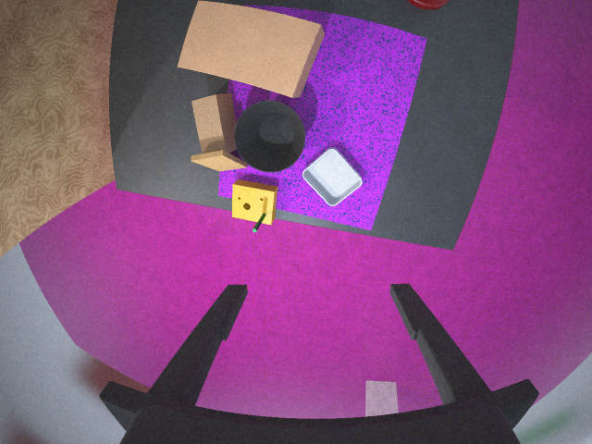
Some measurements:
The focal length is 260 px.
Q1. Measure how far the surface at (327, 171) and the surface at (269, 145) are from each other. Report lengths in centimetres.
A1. 11.4

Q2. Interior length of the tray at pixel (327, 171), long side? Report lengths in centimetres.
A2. 8.2

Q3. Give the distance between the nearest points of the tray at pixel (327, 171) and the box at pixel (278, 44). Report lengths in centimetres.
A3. 10.1

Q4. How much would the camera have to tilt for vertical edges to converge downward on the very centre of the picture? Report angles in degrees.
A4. 30

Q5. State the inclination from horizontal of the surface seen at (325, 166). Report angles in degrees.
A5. 0

